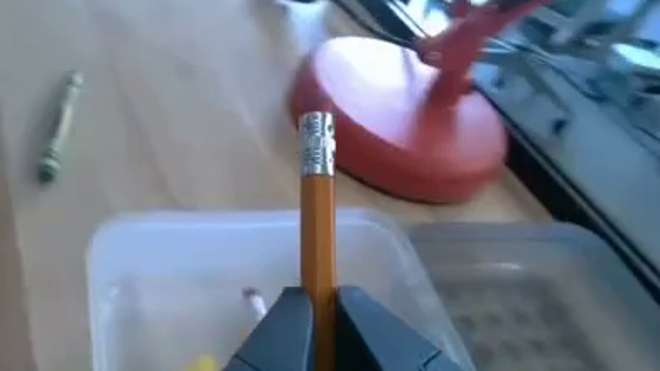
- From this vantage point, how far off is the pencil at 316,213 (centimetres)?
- Approximately 10.6 cm.
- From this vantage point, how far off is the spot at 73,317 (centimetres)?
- Approximately 20.3 cm.
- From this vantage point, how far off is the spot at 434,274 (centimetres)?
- Approximately 29.1 cm.
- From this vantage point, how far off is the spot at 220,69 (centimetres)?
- Approximately 37.1 cm.
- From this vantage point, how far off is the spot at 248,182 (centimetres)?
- Approximately 29.9 cm.
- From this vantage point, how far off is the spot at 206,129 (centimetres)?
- Approximately 32.0 cm.
